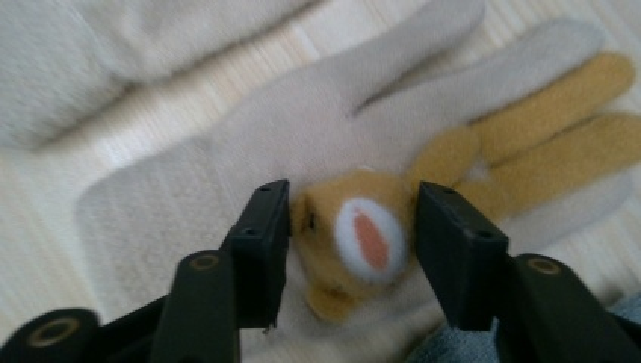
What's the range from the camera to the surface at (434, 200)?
Maybe 0.080 meters.

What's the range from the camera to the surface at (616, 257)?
Maybe 0.121 meters.

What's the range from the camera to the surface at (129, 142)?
Maybe 0.125 meters.

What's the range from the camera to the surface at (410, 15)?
Maybe 0.131 meters.

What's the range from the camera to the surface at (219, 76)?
Maybe 0.128 meters.

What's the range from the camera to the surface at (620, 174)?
Maybe 0.124 meters.

